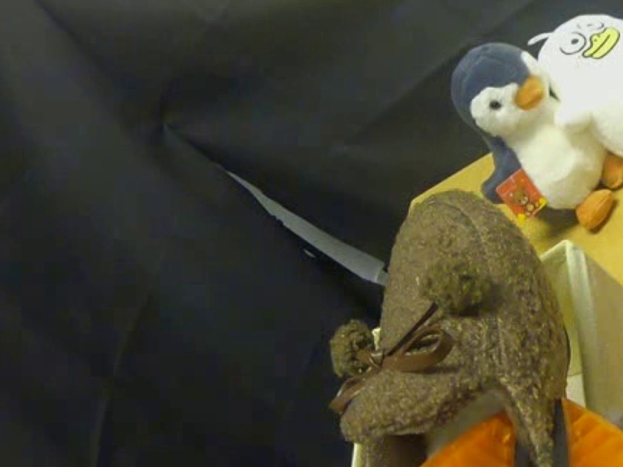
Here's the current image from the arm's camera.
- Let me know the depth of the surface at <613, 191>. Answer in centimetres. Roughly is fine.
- 44 cm
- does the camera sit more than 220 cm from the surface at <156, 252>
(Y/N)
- N
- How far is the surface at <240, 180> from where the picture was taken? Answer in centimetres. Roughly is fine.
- 113 cm
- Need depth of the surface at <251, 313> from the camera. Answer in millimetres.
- 983 mm
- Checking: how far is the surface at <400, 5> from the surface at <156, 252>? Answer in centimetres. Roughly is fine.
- 69 cm
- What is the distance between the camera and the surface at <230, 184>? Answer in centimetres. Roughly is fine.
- 108 cm
